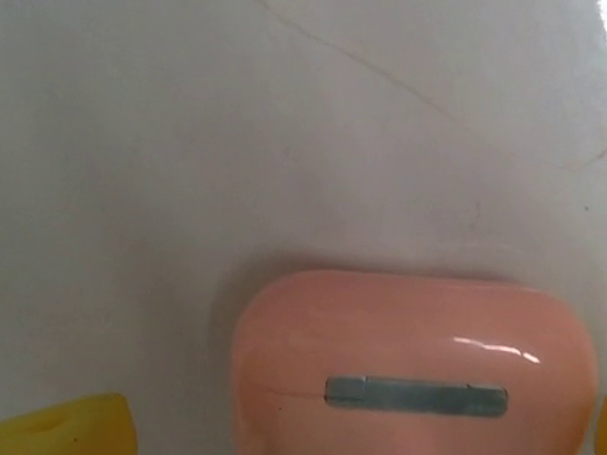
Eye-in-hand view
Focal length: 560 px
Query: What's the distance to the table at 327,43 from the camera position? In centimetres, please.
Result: Approximately 9 centimetres
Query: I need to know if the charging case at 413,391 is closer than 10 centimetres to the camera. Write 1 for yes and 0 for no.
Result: 1
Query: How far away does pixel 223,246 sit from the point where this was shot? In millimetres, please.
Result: Approximately 102 millimetres
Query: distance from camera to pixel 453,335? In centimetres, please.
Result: Approximately 8 centimetres
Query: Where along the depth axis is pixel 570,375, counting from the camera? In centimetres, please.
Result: Approximately 8 centimetres
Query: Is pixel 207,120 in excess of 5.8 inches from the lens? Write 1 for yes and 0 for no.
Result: 0
